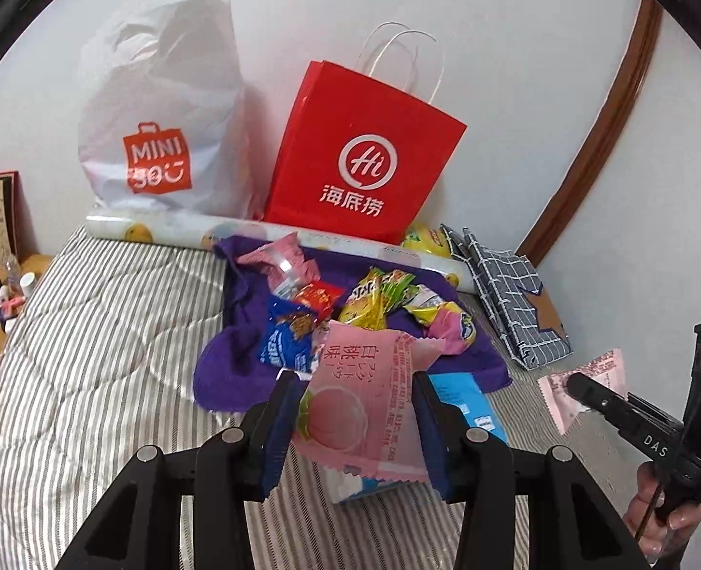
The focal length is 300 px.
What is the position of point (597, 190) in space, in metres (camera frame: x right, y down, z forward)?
(0.642, -0.260, 0.546)

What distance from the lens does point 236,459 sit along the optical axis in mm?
65

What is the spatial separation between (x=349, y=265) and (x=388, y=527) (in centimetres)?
32.5

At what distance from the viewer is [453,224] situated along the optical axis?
25.61 inches

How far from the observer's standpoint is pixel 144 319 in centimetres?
24.2

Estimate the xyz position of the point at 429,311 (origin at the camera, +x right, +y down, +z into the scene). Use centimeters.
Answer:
(9.5, 3.1, 35.1)

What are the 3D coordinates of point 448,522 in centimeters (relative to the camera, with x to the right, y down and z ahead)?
(8.5, 20.5, 18.7)

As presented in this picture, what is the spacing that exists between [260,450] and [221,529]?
2.8 centimetres

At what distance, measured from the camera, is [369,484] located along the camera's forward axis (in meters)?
0.154

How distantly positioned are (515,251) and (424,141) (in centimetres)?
53.7

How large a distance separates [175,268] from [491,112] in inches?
23.91

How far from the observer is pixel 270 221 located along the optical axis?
0.427 metres

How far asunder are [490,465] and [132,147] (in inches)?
16.57

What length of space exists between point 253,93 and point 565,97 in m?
0.659

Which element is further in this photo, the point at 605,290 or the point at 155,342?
the point at 605,290

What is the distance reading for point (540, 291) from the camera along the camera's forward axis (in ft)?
1.978

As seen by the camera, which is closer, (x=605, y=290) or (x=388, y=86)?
(x=388, y=86)

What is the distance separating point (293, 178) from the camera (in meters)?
0.394

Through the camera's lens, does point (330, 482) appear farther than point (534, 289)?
No

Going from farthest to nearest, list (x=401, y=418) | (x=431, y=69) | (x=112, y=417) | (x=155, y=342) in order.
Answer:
(x=431, y=69) → (x=155, y=342) → (x=112, y=417) → (x=401, y=418)

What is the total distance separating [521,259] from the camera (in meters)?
0.660

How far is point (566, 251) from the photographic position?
0.640 m

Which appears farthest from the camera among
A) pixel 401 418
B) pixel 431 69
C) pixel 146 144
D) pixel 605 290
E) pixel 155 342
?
pixel 605 290
